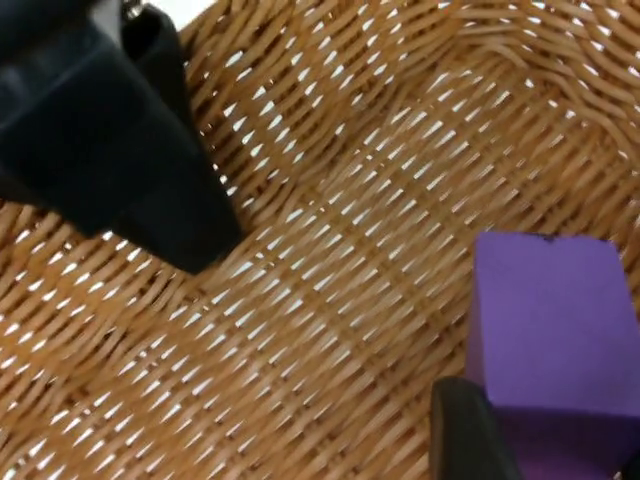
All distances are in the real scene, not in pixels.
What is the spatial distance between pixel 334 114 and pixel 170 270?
0.07 metres

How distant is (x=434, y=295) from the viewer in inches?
7.41

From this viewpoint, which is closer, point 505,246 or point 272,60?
point 505,246

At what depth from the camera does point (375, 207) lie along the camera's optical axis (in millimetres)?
200

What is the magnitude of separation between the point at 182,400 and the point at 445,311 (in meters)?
0.09

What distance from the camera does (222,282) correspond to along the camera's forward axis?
0.20m

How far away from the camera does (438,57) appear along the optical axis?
0.692 ft

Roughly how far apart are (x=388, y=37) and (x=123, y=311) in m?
0.12

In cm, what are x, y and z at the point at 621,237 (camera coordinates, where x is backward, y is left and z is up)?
(-18.7, -9.2, 0.6)

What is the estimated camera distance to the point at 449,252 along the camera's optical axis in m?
0.19

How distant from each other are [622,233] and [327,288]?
3.59 inches

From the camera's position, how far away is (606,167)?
19.4cm

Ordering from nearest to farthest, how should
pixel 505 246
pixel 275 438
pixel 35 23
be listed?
pixel 35 23 < pixel 505 246 < pixel 275 438

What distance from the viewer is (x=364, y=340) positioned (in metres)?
0.19

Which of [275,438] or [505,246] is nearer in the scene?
[505,246]

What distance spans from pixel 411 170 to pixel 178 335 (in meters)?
0.09

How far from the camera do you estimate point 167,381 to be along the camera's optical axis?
19.0cm

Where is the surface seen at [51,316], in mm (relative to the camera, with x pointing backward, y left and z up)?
(-186, 81, -18)

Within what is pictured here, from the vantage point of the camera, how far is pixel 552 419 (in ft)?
0.35

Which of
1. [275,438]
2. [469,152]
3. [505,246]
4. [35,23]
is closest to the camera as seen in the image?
[35,23]

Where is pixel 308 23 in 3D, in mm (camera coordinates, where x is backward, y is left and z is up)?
(-184, 3, 70)

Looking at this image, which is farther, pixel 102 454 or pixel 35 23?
pixel 102 454

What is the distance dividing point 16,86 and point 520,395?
0.324ft
